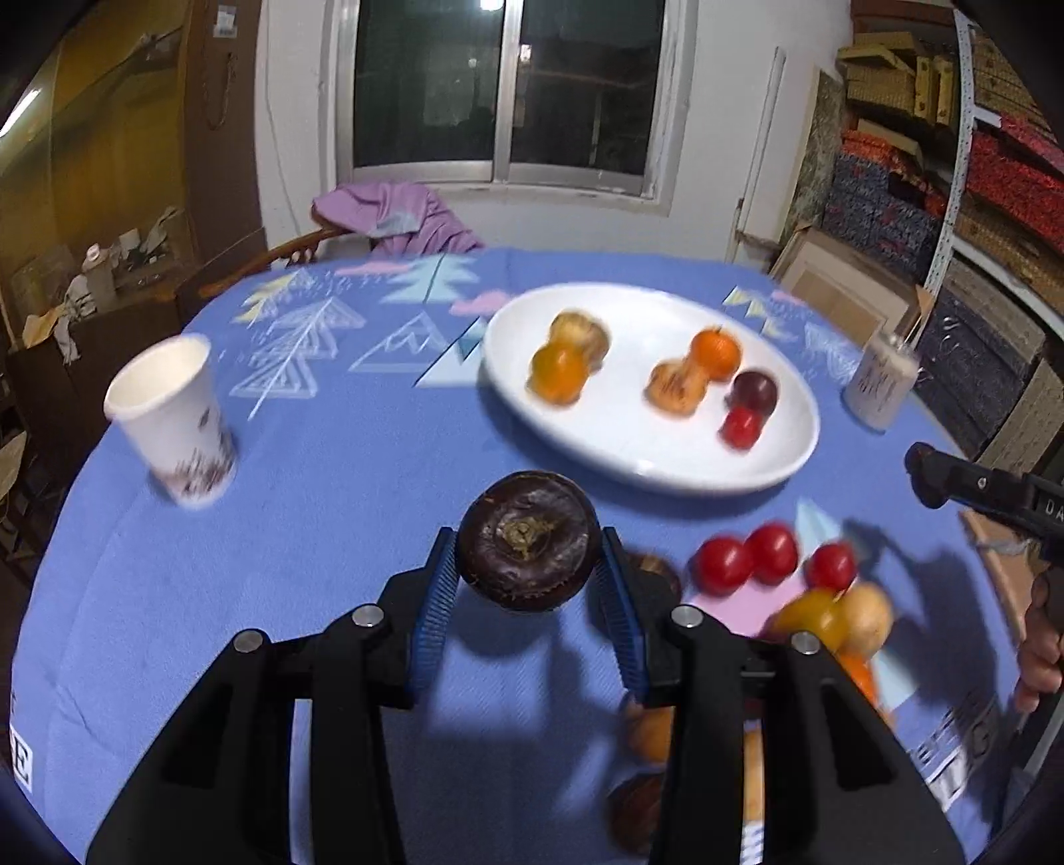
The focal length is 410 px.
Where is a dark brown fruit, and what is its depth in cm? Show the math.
Location: (530, 539)
Endpoints: (470, 507), (590, 572)
Size in the image = √((590 - 470)² + (572 - 507)²) = 136 px
Real size ≈ 3.8 cm
Distance = focal length × real size / size in the image = 410 × 3.8 / 136 = 11.5 cm
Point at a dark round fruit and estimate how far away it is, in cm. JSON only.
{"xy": [755, 388], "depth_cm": 26.1}
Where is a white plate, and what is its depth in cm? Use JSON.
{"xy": [615, 430], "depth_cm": 26.0}
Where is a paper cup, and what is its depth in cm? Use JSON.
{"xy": [183, 412], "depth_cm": 15.6}
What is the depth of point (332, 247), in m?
1.12
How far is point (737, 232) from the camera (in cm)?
127.0
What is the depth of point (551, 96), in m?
1.02
